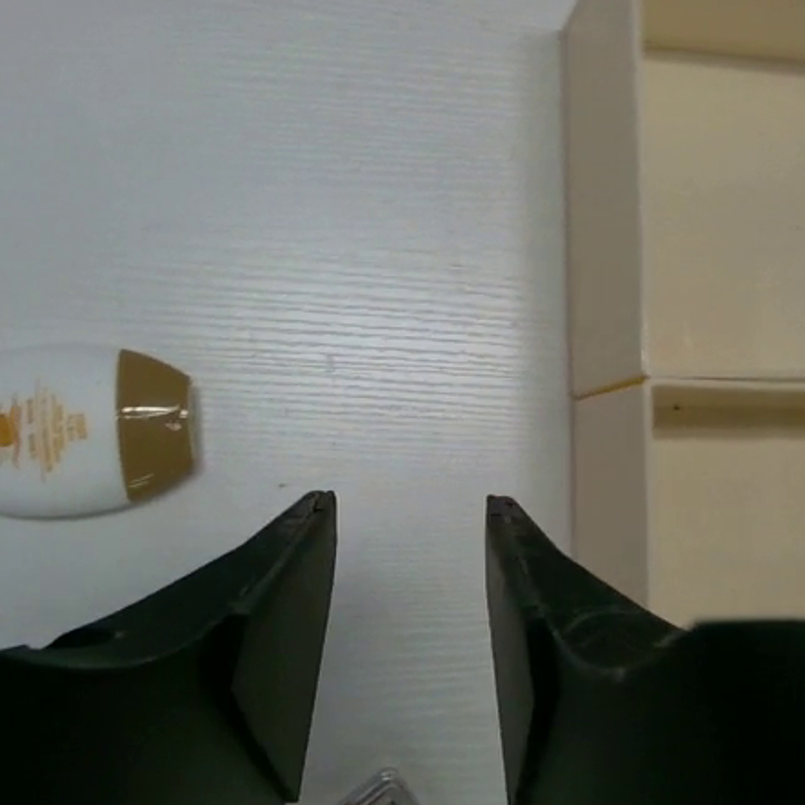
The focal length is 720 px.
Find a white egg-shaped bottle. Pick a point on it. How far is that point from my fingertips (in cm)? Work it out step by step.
Where the fingertips would meet: at (407, 509), depth ≈ 14.9 cm
White egg-shaped bottle: at (44, 431), depth ≈ 24.7 cm
Forward = object depth - fingertip depth = 24.7 - 14.9 = 9.8 cm
Right of the fingertips ≈ -13.0 cm
Down from the fingertips ≈ -1.6 cm
Distance = √(forward² + right² + down²) = √(9.8² + (-13.0)² + (-1.6)²) = 16.4 cm
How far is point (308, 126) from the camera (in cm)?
29.2
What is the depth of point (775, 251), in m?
0.321
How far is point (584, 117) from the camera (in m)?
0.290
